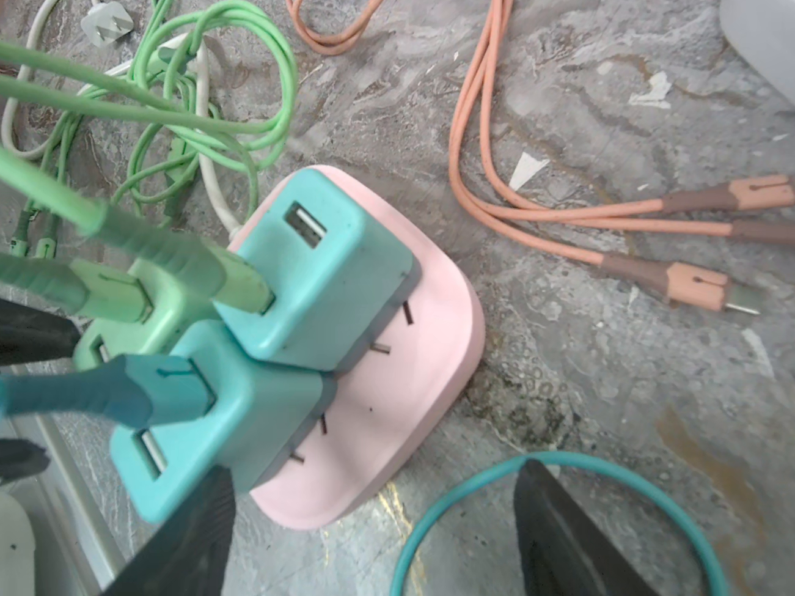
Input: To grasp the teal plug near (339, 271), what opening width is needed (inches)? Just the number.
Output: 1.7
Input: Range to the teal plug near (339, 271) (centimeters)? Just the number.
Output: 9.0
